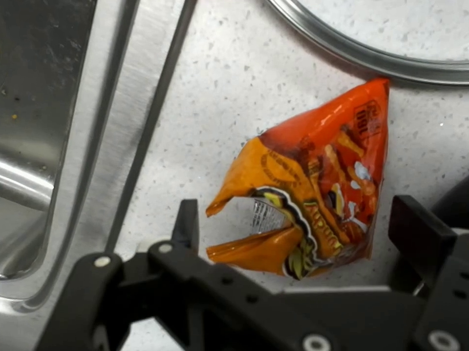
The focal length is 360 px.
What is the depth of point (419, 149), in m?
0.210
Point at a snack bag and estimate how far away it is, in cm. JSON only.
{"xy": [324, 171], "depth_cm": 16.4}
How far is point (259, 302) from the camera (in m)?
0.082
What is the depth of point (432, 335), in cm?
7.0
